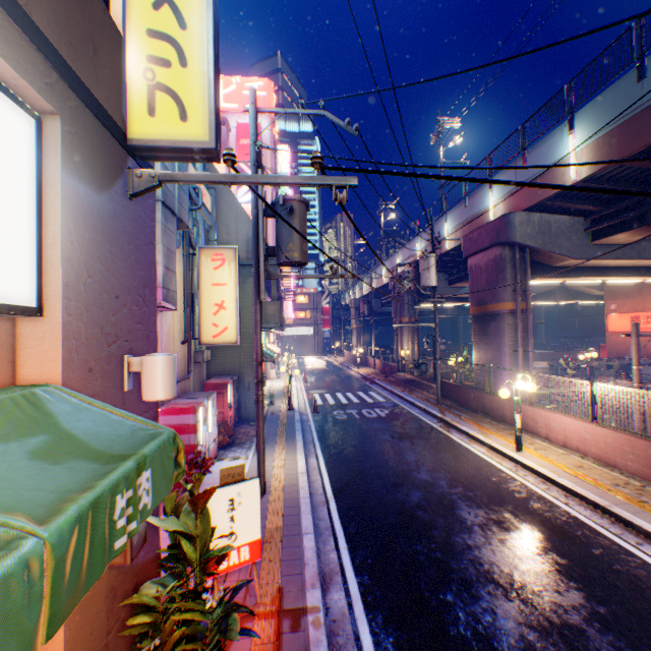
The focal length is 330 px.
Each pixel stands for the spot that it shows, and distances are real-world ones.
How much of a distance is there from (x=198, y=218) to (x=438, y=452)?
11954 millimetres

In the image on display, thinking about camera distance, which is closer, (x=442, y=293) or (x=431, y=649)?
(x=431, y=649)

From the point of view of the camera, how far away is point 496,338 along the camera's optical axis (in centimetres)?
1614

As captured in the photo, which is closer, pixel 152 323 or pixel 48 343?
pixel 48 343

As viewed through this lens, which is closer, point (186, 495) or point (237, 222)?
point (186, 495)

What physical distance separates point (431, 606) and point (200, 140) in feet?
22.2

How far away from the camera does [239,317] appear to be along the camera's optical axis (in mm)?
11234

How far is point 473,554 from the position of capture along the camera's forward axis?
5.86 metres

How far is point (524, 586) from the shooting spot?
5.11 metres

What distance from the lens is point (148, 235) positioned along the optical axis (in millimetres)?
3580

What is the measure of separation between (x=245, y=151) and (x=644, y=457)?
39166mm

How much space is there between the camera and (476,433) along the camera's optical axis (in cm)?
1199

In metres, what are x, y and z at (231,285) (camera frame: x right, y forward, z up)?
(-3.23, 11.17, 1.38)

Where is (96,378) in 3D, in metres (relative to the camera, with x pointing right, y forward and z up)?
(-1.81, 2.56, -0.42)

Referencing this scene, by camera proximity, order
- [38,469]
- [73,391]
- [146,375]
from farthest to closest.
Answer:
[146,375] > [73,391] > [38,469]

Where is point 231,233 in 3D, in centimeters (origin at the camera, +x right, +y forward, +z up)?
(-436, 1507, 426)

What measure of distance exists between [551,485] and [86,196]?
10.8 meters

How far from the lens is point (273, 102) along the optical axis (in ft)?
123

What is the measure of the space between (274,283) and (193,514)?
1237 cm

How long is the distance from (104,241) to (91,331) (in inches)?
30.5

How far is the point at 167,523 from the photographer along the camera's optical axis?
3461mm

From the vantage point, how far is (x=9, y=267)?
1.93 meters

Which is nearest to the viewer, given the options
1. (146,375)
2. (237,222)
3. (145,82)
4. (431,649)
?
(146,375)
